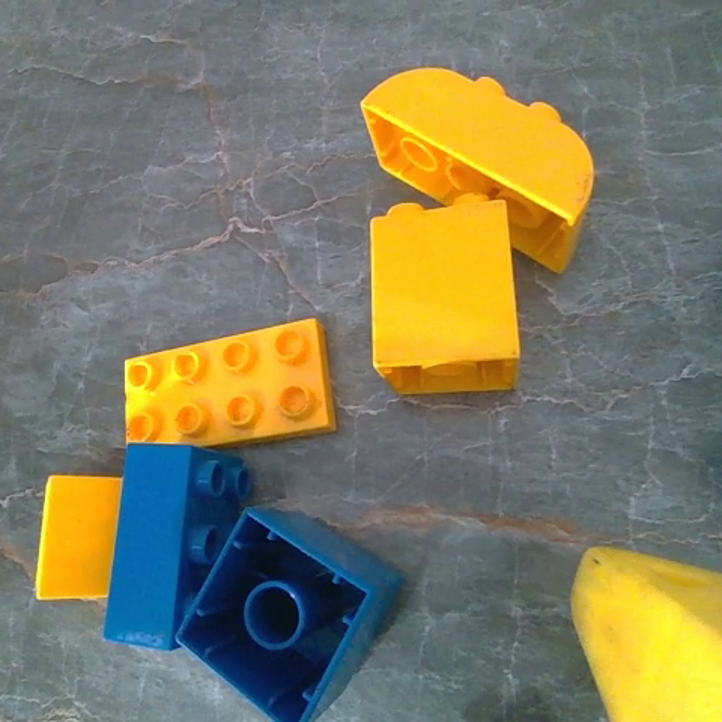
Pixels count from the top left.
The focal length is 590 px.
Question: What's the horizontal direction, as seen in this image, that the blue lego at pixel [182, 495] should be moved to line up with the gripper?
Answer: Right.

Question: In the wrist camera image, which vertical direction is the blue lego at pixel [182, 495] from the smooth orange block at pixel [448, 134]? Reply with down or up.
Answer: Down.

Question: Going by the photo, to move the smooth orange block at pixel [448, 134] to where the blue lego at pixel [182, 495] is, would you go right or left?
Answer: Left.

